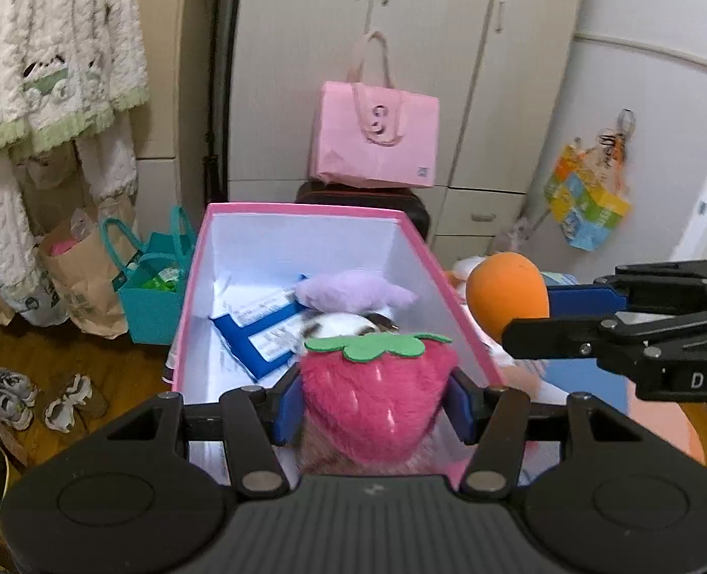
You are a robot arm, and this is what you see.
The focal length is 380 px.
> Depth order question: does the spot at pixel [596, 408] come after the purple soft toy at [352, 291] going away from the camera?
Nope
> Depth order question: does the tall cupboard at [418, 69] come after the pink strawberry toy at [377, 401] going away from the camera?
Yep
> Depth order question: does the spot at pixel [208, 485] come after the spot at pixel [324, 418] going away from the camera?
Nope
